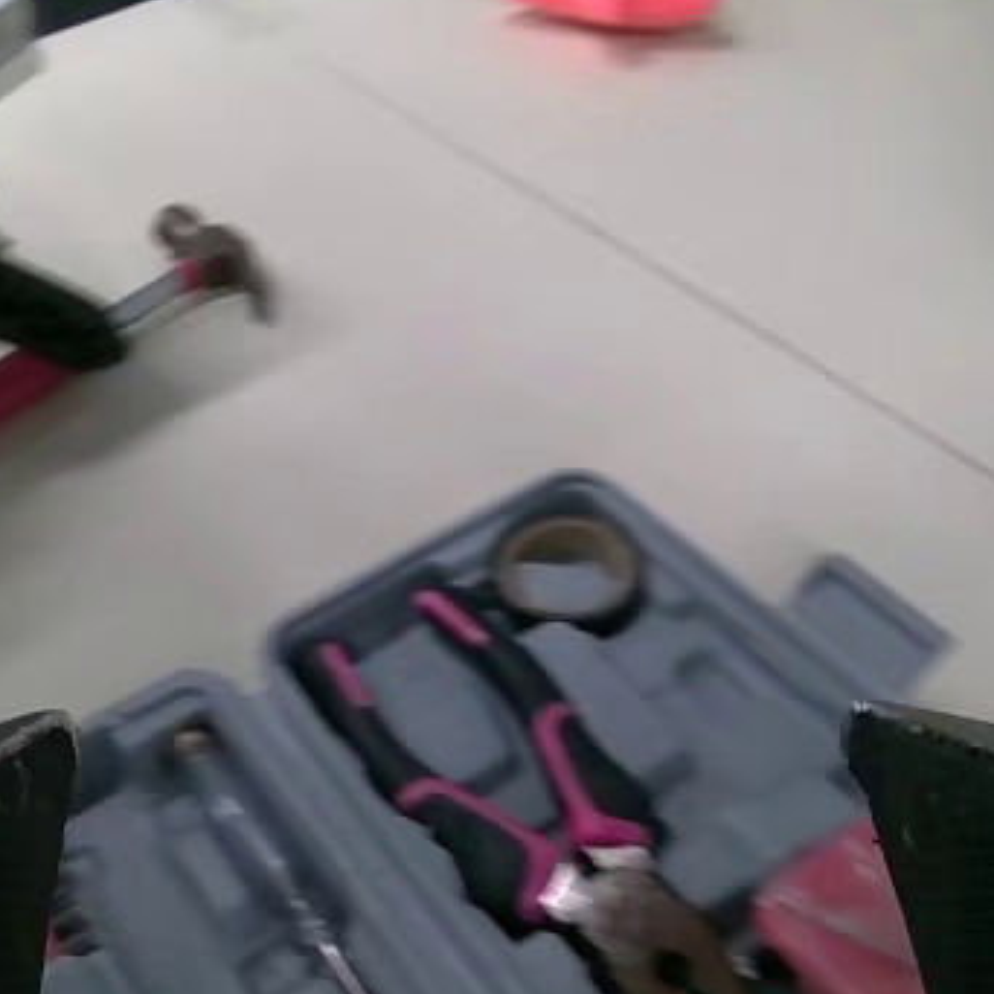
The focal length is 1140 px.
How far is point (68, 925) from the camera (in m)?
0.27
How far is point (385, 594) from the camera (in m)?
0.32
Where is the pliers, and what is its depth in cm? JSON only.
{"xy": [597, 887], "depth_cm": 25.7}
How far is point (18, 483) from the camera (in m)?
0.39
